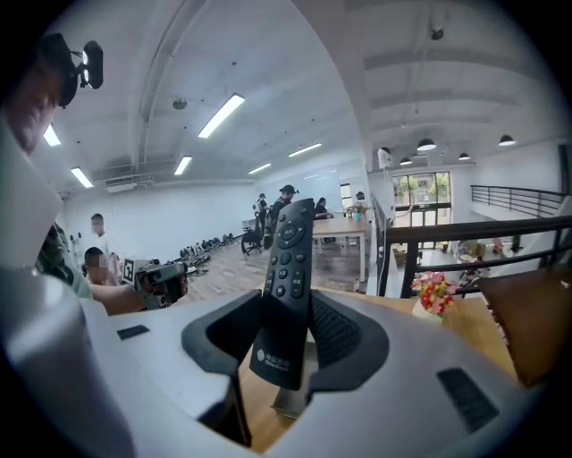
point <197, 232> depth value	4.75 meters
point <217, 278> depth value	2.56 meters
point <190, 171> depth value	4.33 meters
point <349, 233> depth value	1.60 meters
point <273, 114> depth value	3.05 meters
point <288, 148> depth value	5.23 meters
